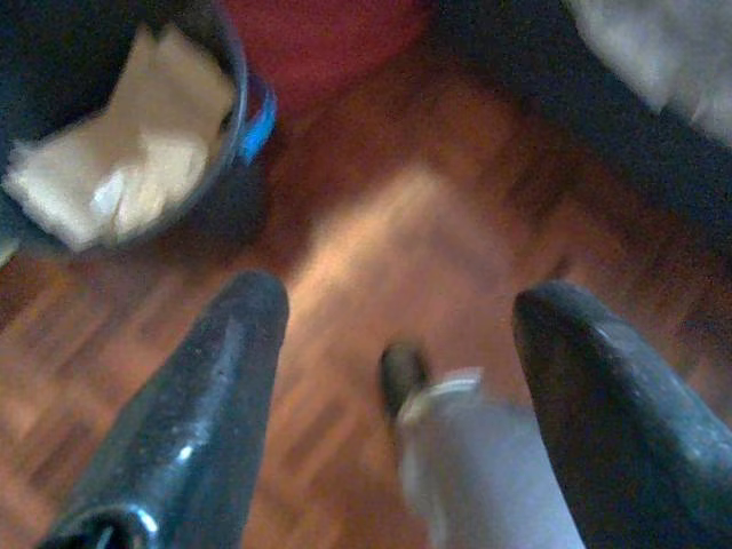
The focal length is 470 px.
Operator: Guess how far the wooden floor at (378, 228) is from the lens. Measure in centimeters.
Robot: I'd say 70 cm.
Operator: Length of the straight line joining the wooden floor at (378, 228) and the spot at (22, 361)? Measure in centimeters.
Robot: About 54 cm, straight-line.
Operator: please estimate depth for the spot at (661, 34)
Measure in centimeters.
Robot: Somewhere near 48 cm.
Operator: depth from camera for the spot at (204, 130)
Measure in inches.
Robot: Looks like 21 in.
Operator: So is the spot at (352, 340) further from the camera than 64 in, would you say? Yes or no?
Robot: no
